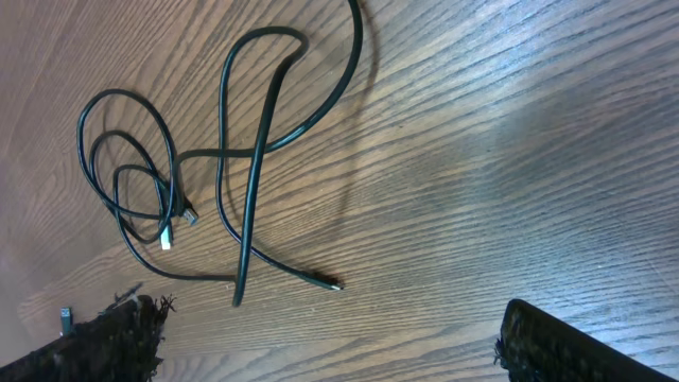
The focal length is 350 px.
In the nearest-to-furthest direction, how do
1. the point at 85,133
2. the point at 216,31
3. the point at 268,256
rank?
1. the point at 216,31
2. the point at 268,256
3. the point at 85,133

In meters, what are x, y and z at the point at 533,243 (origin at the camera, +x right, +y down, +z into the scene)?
(0.106, 0.029, 0.185)

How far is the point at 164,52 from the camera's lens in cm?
28.3

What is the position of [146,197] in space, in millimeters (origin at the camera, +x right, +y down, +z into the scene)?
(-196, 9, 355)

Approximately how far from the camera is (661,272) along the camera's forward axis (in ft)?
0.526

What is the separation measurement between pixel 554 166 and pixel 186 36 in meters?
0.268

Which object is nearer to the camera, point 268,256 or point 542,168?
point 542,168

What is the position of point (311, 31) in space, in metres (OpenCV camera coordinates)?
(-0.016, -0.098, 0.214)

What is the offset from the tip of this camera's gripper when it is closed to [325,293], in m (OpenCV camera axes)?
(-0.009, 0.047, 0.175)

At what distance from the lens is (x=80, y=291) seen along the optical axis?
519 millimetres

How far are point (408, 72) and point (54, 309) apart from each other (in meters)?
0.728

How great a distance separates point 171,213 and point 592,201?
0.329 meters

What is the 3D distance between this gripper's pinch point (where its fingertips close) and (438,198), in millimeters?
128

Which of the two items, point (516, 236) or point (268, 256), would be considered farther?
point (268, 256)

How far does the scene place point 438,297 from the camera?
0.222 meters

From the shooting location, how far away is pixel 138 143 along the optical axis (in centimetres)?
33.6

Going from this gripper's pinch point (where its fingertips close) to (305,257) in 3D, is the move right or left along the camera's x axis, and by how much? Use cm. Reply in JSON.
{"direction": "left", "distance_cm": 2.4}

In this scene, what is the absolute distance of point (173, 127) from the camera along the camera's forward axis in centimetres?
30.3

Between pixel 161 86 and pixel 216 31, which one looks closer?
pixel 216 31

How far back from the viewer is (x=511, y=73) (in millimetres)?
168

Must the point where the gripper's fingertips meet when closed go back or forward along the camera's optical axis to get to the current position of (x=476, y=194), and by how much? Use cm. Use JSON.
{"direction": "forward", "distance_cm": 9.7}

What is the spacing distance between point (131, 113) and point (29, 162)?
28.3 centimetres

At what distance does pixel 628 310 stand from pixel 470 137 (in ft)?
0.383

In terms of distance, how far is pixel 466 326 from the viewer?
218mm

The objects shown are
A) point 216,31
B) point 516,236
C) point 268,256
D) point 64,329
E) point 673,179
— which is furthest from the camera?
point 64,329

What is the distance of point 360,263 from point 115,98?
289 millimetres

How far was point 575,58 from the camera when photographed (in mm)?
154
